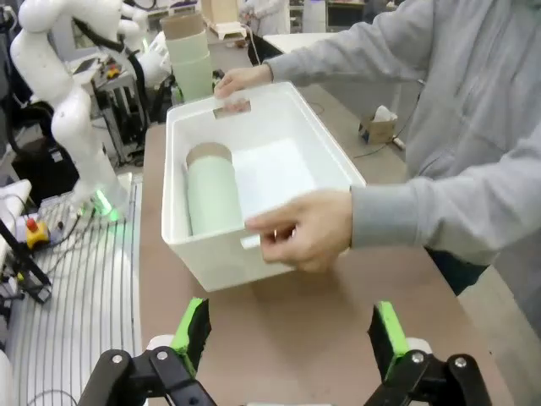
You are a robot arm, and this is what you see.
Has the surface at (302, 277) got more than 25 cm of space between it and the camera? Yes.
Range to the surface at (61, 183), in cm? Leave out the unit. 199.4
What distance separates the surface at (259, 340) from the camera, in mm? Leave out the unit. 484
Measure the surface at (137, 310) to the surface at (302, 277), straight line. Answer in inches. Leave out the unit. 16.6
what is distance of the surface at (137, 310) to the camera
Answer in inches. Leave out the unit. 26.7
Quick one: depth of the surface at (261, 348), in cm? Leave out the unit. 47.3
